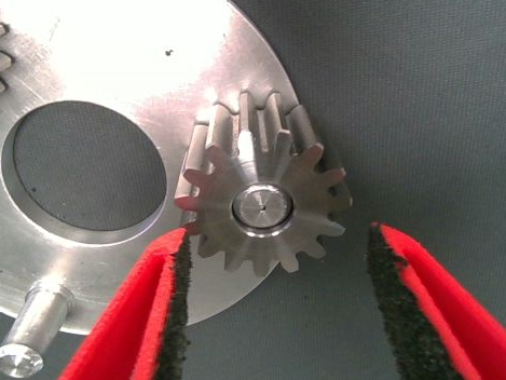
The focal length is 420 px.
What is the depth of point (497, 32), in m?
0.113
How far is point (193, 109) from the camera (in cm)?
11.6
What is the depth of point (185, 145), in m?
0.121
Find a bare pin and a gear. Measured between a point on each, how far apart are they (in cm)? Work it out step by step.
Bare pin: pixel (36, 343), depth ≈ 12.5 cm
Gear: pixel (261, 195), depth ≈ 9.9 cm
Gap in the image plane ≈ 8.3 cm
Depth gap = 12.5 − 9.9 = 2.6 cm
Straight-line distance = √(gap in the image plane² + depth gap²) = √(8.3² + 2.6²) = 8.7 cm
